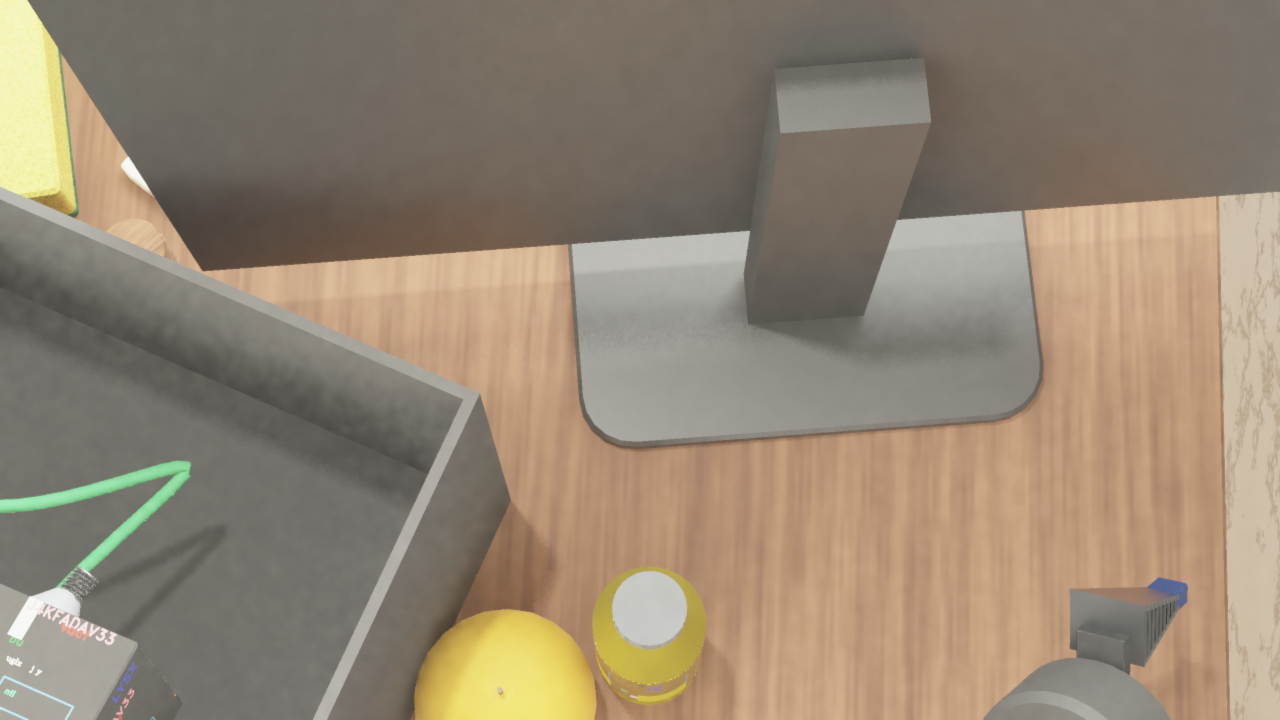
Now determine: pixel (713, 569) or the monitor at pixel (698, 154), which is farther from the camera?
Answer:
Pixel (713, 569).
Now determine: the bottle at pixel (649, 634) or pixel (598, 497), which is farther from the camera?
Answer:
Pixel (598, 497).
Now determine: pixel (744, 698) or pixel (1276, 370), which is farther from the camera?
Answer:
Pixel (1276, 370).
Looking at this photo, what's the depth of pixel (643, 297)? Round it.
Answer:
1.12 m.
